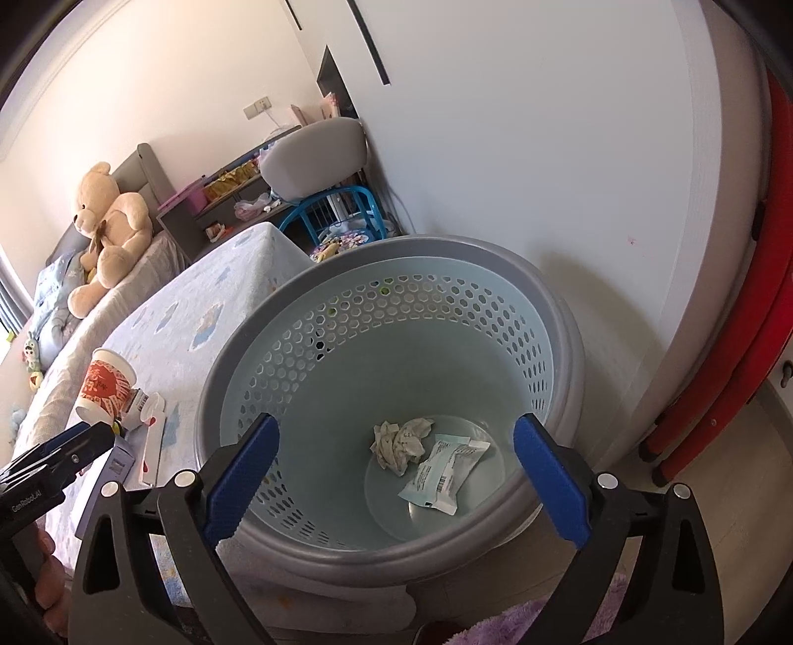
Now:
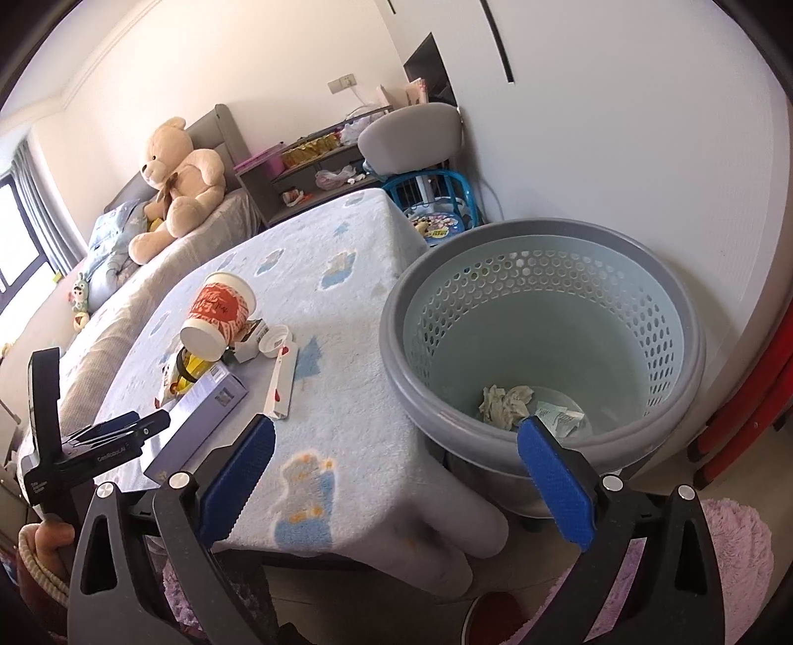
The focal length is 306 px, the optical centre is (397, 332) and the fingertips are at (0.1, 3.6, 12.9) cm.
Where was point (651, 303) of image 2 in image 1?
[516, 315]
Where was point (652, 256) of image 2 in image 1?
[515, 264]
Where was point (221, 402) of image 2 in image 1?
[115, 470]
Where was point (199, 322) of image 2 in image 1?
[85, 401]
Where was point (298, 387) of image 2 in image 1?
[162, 457]
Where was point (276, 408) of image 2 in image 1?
[145, 479]
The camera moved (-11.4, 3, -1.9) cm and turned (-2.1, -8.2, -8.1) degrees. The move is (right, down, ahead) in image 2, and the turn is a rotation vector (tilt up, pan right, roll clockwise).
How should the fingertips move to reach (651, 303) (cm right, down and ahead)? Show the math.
Match in image 1: (516, 315)
Lens distortion: too large to triangulate
Estimated depth ≈ 20.9 cm
Right of the camera ≈ 23.6 cm
Down from the camera ≈ -2.7 cm
Offset = (right, down, depth) - fingertips = (23.6, -2.7, 20.9) - (0.1, 3.6, 12.9) = (23.5, -6.3, 8.0) cm
Between the fingers? no
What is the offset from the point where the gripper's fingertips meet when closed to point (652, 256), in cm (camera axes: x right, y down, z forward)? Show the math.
Match in image 1: (515, 264)
Lens distortion: too large to triangulate
Estimated depth ≈ 19.5 cm
Right of the camera ≈ 23.0 cm
Down from the camera ≈ -6.8 cm
Offset = (right, down, depth) - fingertips = (23.0, -6.8, 19.5) - (0.1, 3.6, 12.9) = (22.9, -10.4, 6.6) cm
Between the fingers? no
